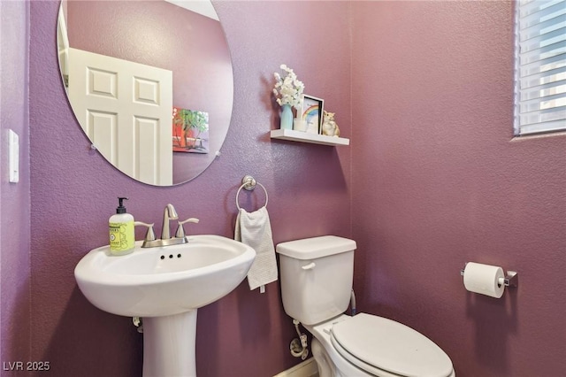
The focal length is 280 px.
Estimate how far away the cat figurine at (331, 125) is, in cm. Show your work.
Edges: (330, 112), (330, 136)
Physical size: about 13.2 cm
Size in the image = 136 - 112 = 24 px
Distance = focal length * physical size / size in the image = 280 * 13.2 / 24 = 154.0 cm
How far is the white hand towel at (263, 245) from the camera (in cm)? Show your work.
Edges: (241, 208), (255, 289)
Physical size: about 37.1 cm
Size in the image = sqrt((255 - 241)^2 + (289 - 208)^2) = 82 px
Distance = focal length * physical size / size in the image = 280 * 37.1 / 82 = 126.7 cm
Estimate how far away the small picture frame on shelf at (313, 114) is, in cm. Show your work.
Edges: (313, 96), (310, 132)
Physical size: about 19.1 cm
Size in the image = sqrt((313 - 310)^2 + (132 - 96)^2) = 36 px
Distance = focal length * physical size / size in the image = 280 * 19.1 / 36 = 148.6 cm
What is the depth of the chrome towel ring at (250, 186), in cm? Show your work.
Edges: (245, 175), (266, 208)
Physical size: about 17.9 cm
Size in the image = sqrt((266 - 245)^2 + (208 - 175)^2) = 39 px
Distance = focal length * physical size / size in the image = 280 * 17.9 / 39 = 128.5 cm
